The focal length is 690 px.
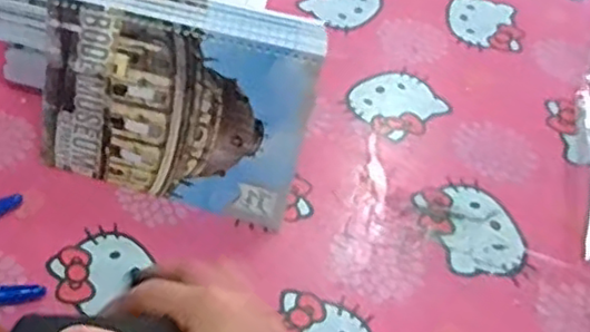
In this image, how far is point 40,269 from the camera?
484mm

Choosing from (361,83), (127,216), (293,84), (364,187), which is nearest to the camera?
(293,84)

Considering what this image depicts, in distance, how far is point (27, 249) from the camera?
48.9cm

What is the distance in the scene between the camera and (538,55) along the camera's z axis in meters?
0.71

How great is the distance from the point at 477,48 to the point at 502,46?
27 millimetres

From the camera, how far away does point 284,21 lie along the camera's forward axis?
1.558 feet

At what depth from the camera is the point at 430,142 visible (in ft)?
2.02

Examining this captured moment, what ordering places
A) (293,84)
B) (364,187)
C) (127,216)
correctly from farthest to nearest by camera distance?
1. (364,187)
2. (127,216)
3. (293,84)

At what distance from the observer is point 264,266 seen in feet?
1.69

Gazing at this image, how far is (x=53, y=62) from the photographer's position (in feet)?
1.59

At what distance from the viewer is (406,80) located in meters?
0.66

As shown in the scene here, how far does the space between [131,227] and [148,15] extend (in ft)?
0.53

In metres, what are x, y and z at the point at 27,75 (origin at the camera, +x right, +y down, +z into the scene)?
(-0.223, -0.075, 0.543)

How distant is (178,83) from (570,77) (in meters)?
0.39

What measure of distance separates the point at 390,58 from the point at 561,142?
161mm

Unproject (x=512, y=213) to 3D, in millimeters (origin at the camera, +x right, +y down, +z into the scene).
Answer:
(167, 35, 587)

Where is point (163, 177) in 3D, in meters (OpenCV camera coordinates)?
(-0.102, 0.009, 0.526)

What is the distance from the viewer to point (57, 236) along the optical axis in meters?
0.50

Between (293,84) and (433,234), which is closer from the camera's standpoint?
(293,84)

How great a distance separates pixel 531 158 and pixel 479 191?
0.06 metres

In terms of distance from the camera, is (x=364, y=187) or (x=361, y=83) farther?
(x=361, y=83)

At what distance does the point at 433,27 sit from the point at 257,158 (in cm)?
29.2

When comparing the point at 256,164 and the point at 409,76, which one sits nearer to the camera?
the point at 256,164
